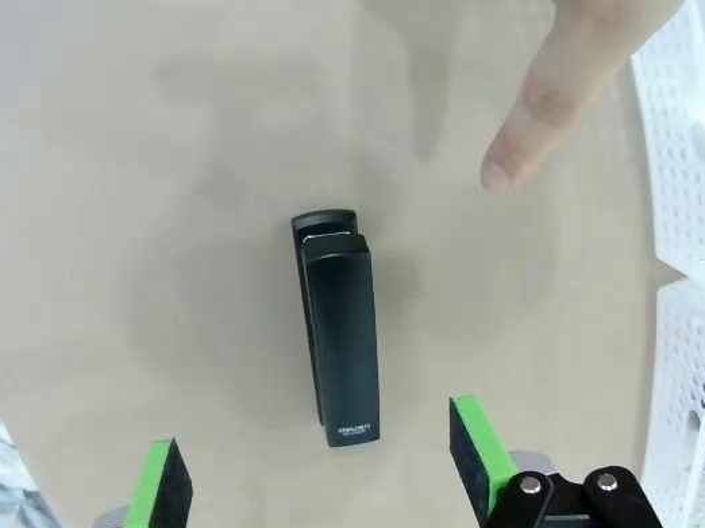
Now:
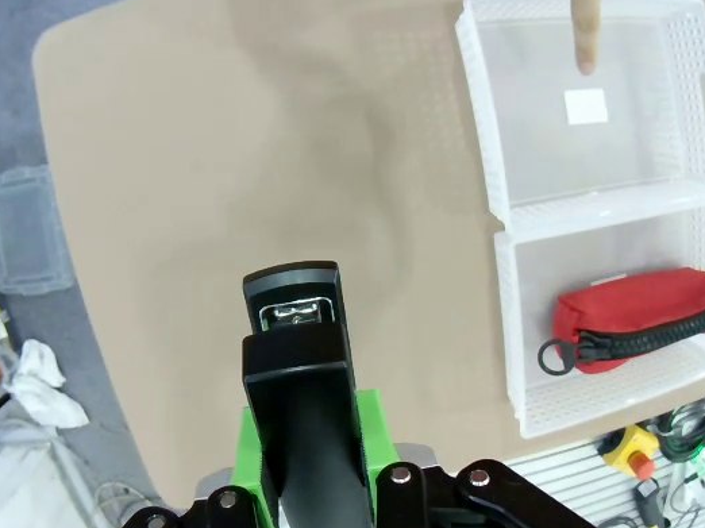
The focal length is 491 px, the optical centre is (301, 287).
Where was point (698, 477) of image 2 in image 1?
out of view
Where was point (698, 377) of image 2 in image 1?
out of view
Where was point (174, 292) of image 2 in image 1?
[157, 423]
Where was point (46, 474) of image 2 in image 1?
out of view
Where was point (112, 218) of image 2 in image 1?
[34, 301]
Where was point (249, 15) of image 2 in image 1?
out of view
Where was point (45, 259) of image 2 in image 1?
out of view
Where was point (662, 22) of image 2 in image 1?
out of view
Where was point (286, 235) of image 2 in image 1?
hidden
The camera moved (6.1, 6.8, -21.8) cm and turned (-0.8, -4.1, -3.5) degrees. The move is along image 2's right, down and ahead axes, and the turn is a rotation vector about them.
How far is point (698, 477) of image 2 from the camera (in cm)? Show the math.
Match in image 1: out of view, so can't triangulate
Estimated depth ≈ 65.1 cm
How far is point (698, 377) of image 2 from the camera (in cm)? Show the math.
Match in image 1: out of view, so can't triangulate
Estimated depth ≈ 43.4 cm
